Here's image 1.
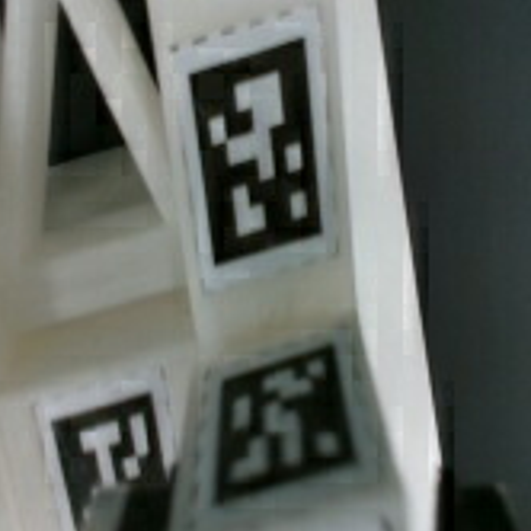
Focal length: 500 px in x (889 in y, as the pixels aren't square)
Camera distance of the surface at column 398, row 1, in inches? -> 6.9
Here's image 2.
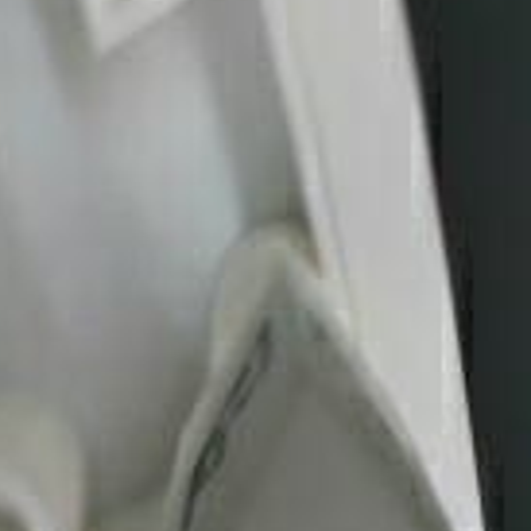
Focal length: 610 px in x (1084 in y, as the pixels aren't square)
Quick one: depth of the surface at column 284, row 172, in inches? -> 6.0
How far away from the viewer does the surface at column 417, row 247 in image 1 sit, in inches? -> 7.7
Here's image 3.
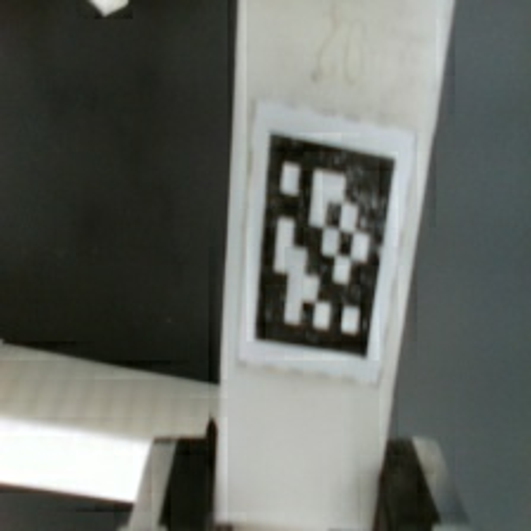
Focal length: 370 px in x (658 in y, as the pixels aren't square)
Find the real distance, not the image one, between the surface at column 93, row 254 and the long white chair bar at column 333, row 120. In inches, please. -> 5.8
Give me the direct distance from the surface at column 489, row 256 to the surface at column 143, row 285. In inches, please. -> 7.1
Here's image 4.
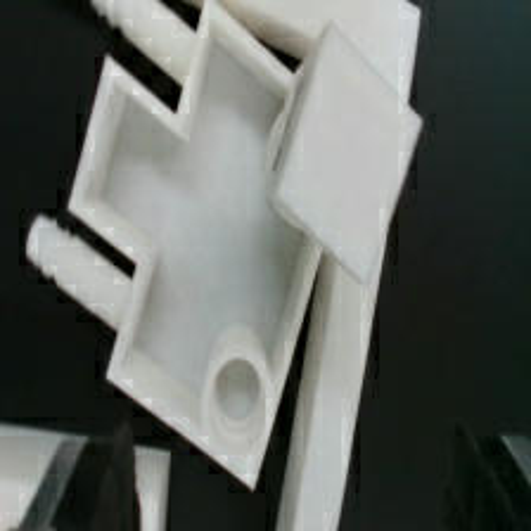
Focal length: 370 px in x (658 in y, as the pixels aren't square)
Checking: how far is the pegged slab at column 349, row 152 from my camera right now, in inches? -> 4.1
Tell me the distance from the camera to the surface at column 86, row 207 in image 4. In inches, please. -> 6.2
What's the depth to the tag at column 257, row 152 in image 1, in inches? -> 3.6
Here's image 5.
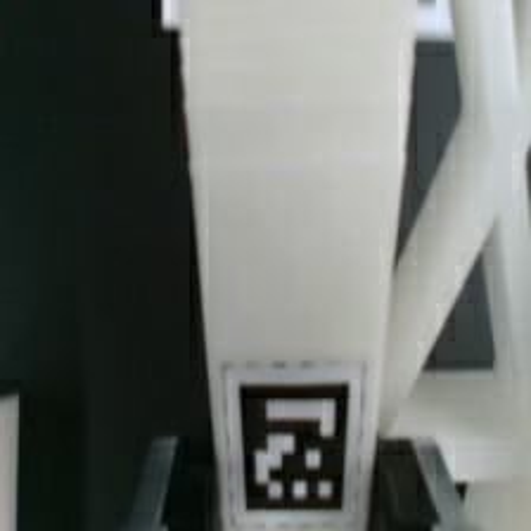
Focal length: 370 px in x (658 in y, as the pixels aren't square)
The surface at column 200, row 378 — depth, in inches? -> 7.8
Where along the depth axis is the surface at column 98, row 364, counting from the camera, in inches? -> 7.6
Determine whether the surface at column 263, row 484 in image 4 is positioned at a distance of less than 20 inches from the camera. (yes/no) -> yes
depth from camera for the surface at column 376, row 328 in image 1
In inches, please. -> 6.7
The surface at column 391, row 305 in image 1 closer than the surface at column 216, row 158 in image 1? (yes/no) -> no
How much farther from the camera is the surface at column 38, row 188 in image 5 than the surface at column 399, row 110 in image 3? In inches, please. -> 5.2
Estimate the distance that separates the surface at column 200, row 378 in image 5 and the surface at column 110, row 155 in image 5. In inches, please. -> 3.2
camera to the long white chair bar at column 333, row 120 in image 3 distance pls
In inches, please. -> 2.5
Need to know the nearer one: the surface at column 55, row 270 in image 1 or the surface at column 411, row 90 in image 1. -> surface at column 55, row 270 in image 1
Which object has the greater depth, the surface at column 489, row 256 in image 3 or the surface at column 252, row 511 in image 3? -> surface at column 489, row 256 in image 3
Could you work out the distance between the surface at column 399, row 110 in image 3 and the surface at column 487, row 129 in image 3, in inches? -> 5.9
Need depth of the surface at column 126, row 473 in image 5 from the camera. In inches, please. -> 7.5
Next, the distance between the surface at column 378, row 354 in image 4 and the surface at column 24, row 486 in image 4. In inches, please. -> 6.7
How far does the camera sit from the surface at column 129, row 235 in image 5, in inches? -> 7.8
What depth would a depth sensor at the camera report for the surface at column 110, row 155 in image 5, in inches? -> 7.9
